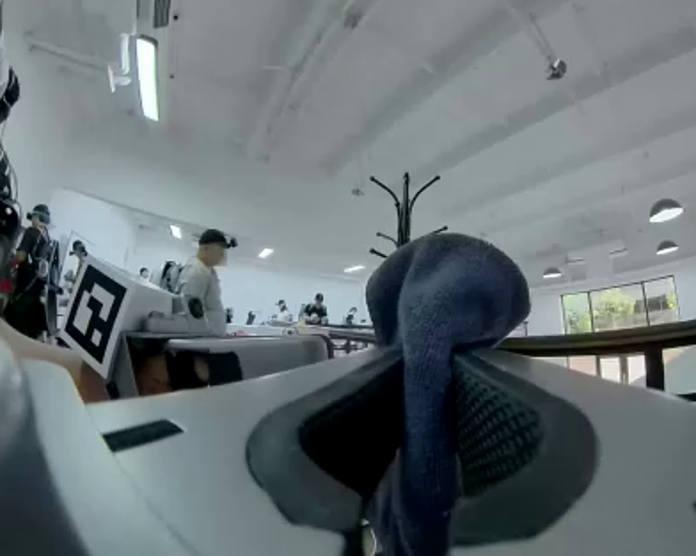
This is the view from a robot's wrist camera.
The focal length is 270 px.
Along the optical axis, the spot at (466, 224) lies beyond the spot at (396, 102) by 9 feet.
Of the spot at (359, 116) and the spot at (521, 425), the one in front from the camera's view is the spot at (521, 425).
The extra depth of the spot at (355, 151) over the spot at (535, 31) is 9 feet.
